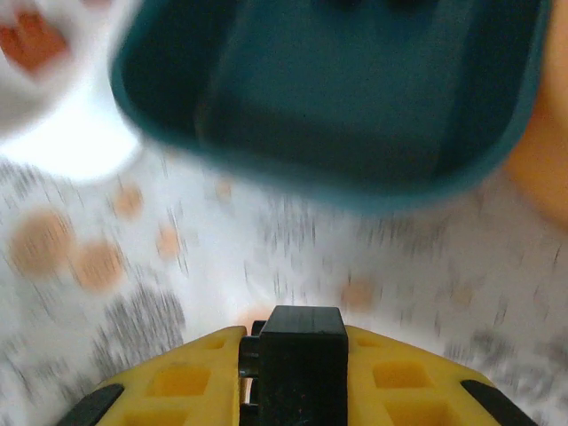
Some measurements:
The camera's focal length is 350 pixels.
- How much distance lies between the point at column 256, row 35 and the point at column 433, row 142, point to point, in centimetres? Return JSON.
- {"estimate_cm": 12.4}
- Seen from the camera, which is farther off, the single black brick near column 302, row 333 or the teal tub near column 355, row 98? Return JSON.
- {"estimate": "teal tub"}
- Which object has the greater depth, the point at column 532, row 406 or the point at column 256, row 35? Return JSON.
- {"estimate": "point at column 256, row 35"}
